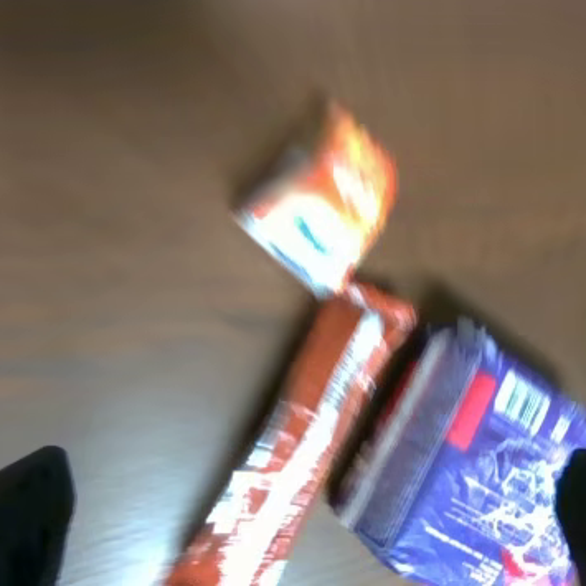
Operator: Say how the jaws should travel, in their own frame, to arrive at the purple box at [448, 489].
Options: 6 centimeters to the right, 12 centimeters down, 11 centimeters forward | 6 centimeters to the left, 12 centimeters up, 11 centimeters forward | 6 centimeters to the right, 12 centimeters up, 11 centimeters forward | 6 centimeters to the left, 12 centimeters down, 11 centimeters forward
Robot: 6 centimeters to the right, 12 centimeters down, 11 centimeters forward
Operator: Say which of the barcode at [522, 401] and the packet at [312, 215] is closer to the gripper's fingertips.
Options: the barcode | the packet
Robot: the packet
